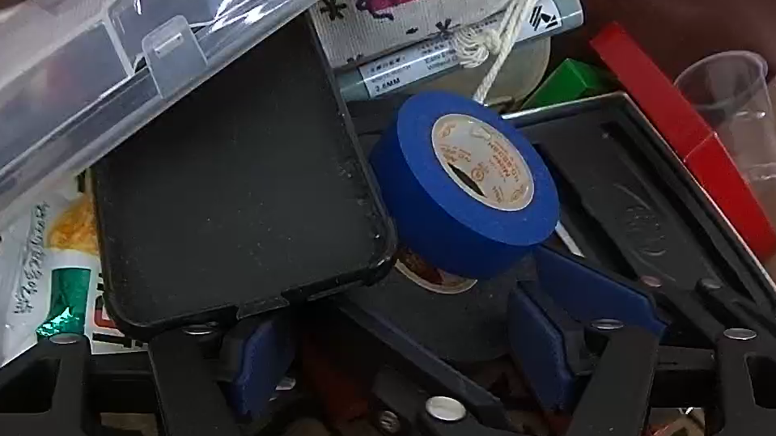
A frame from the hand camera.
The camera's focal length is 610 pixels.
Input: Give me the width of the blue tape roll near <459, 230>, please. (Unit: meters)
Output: 0.050 meters
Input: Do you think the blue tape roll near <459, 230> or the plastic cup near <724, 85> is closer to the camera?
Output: the blue tape roll
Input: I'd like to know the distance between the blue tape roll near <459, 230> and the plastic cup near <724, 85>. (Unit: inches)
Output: 9.8 inches
